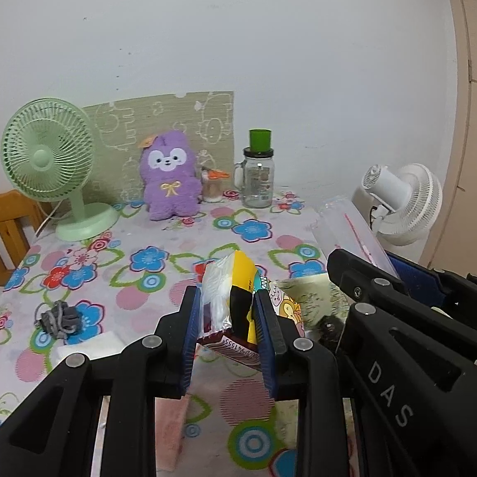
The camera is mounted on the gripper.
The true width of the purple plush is 12.6 centimetres.
